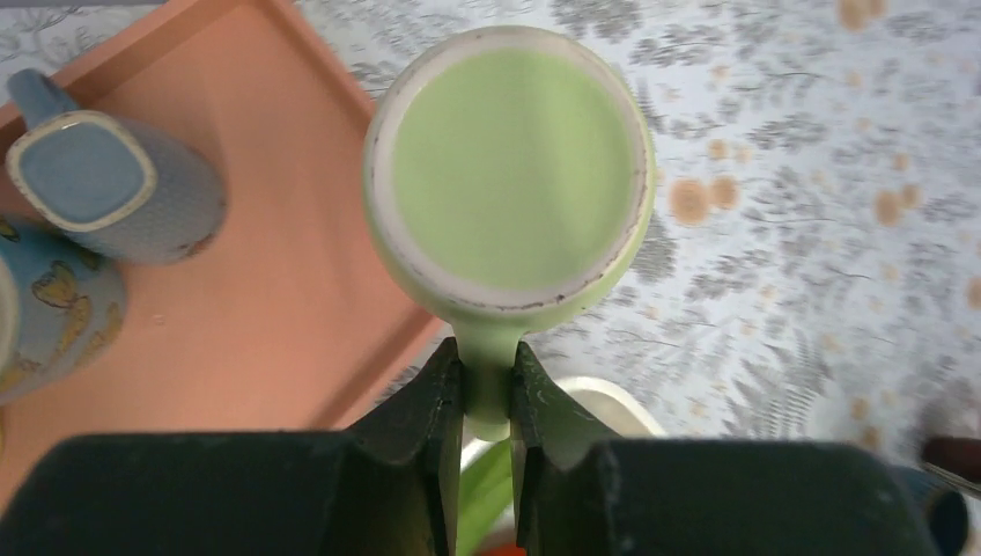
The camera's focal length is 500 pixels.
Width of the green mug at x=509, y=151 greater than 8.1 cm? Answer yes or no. no
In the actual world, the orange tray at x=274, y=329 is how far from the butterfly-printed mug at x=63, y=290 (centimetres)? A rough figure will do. I get 11 cm.
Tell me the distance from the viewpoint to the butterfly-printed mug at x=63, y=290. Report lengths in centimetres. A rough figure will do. Looks like 20 cm.
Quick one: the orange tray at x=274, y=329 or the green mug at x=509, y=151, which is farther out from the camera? The orange tray is the farther one.
